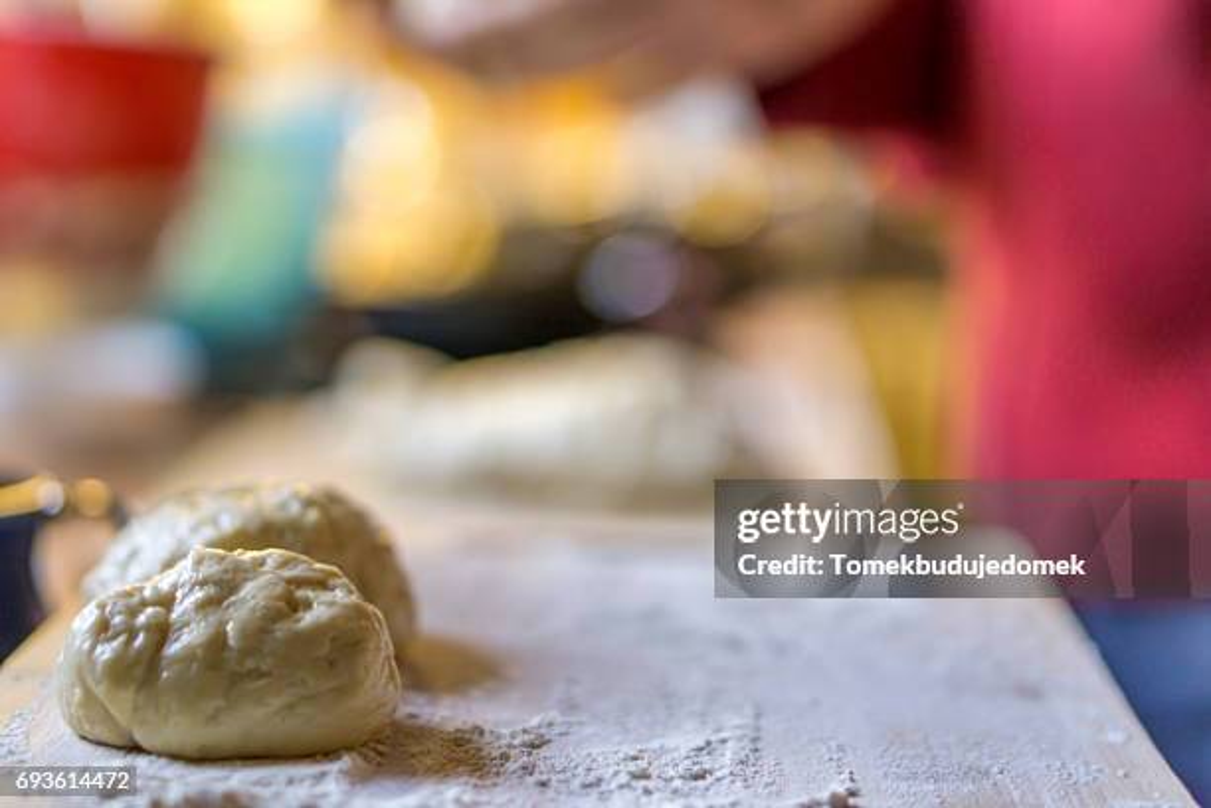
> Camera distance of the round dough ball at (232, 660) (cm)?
69.8
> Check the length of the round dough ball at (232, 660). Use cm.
10.5
